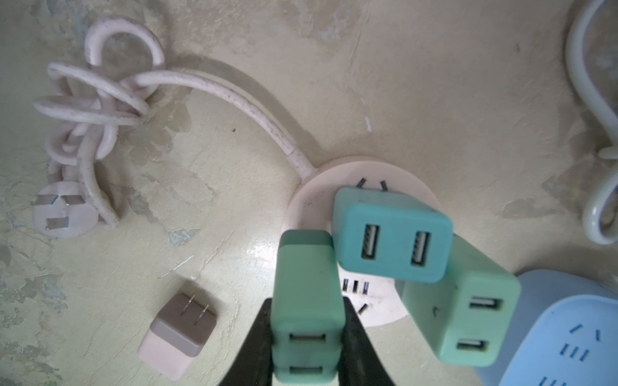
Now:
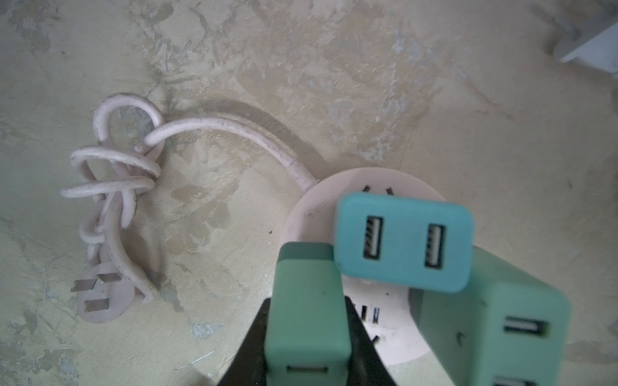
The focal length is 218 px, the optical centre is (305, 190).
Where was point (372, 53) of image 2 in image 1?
out of view
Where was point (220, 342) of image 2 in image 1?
[197, 246]
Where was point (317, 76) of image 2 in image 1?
out of view
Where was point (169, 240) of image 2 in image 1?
[131, 151]
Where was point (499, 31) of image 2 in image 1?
out of view
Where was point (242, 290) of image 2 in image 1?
[213, 193]
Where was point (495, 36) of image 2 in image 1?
out of view
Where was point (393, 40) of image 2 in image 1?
out of view
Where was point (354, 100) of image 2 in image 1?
out of view
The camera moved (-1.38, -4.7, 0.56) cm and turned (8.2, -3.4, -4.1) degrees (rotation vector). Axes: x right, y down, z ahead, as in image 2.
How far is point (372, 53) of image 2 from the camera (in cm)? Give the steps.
Same point in image 1: out of view, so can't triangulate
Estimated depth ≈ 13.3 cm
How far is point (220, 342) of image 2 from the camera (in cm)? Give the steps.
Same point in image 1: (197, 246)
Lens distortion: small, but non-square pixels can throw off triangulation
Estimated depth ≈ 16.3 cm
